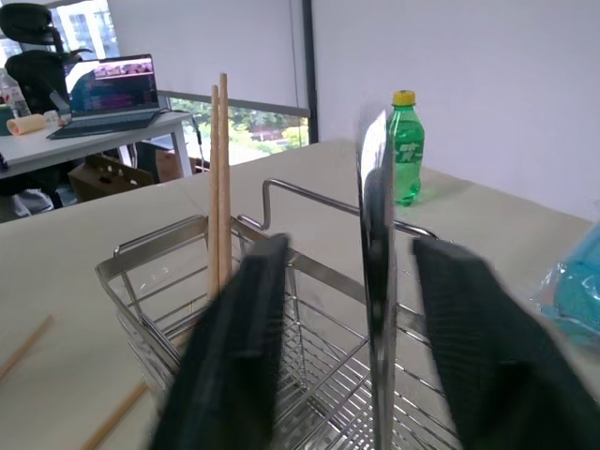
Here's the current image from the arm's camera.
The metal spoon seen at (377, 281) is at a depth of 3.2 in.
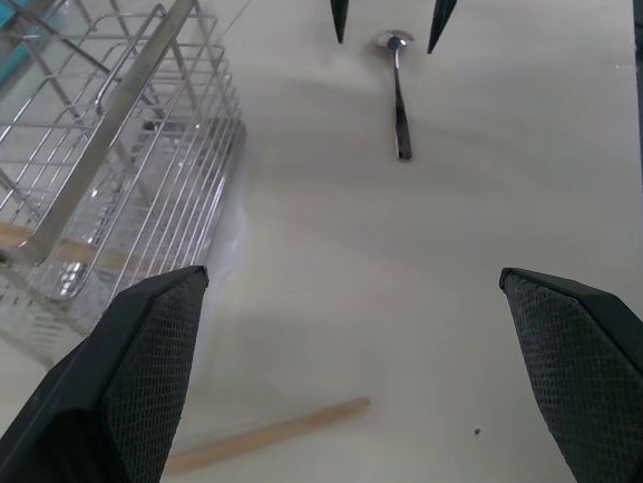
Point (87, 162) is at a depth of 6.3 in.
